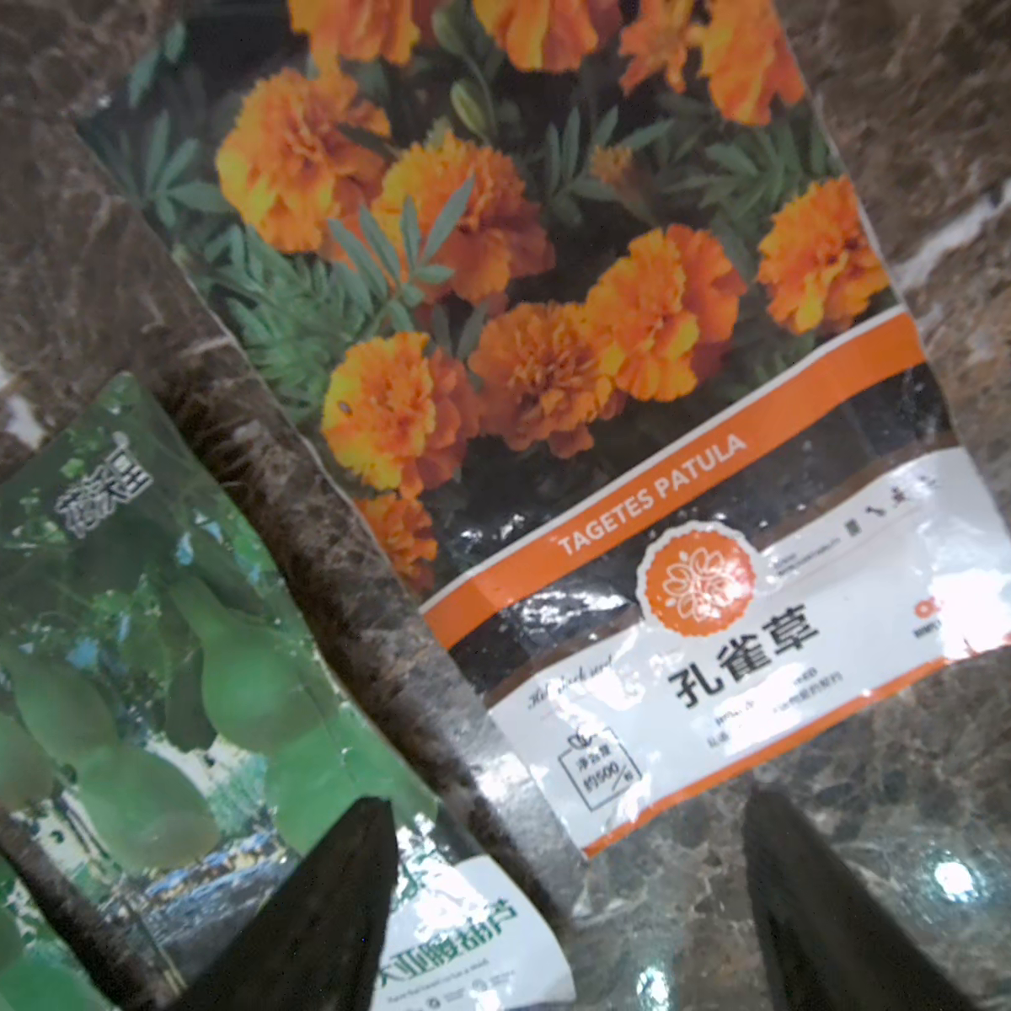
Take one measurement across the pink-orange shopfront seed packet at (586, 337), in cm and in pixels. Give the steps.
Actual span ≈ 11.1 cm
Opposite edges: (326, 465), (857, 204)
Span in pixels = √((857 - 326)² + (465 - 204)²) = 592 px
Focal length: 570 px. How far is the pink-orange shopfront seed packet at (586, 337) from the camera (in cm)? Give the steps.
Distance = focal length × actual span / span in pixels = 570 × 11.1 / 592 = 10.7 cm
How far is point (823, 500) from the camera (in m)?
0.115
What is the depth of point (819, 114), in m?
0.099
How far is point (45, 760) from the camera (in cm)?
14.8
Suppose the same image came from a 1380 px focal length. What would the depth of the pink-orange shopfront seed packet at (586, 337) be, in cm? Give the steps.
Distance = focal length × actual span / span in pixels = 1380 × 11.1 / 592 = 25.9 cm
